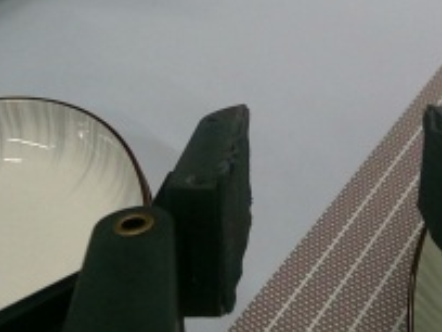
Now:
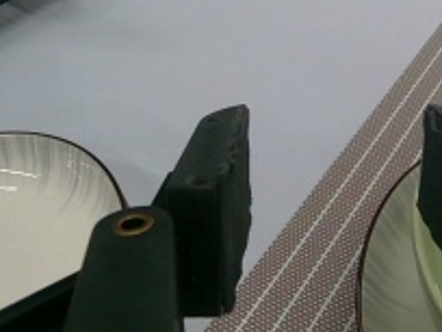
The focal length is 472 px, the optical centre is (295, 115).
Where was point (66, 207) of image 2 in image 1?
[81, 182]
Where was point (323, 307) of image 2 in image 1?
[364, 312]
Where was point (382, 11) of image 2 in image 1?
out of view
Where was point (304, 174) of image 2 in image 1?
[343, 159]
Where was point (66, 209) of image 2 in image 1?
[81, 185]
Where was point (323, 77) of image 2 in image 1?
[366, 50]
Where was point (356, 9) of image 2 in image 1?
out of view
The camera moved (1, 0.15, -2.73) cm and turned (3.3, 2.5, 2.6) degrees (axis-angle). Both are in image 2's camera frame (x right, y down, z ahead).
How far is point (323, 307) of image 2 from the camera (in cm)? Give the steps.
In image 1: (364, 312)
Lens distortion: small
Without the rotation = (364, 312) rotated by (-3.3, -2.5, -2.6) degrees = (354, 340)
Parallax in y = 340 − 307 = 33 px
Pixels from centre = 340 − 115 = 225 px
Depth = (focal length × move down − pixels from centre × move ahead) / parallax = (472 × 0.15 − 225 × (-2.73)) / 33 = (70.8 − (-614.25)) / 33 = 685.05 / 33 = 20.8 cm
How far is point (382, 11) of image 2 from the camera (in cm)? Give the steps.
In image 1: out of view, so can't triangulate
Depth by eye ≈ 36.6 cm
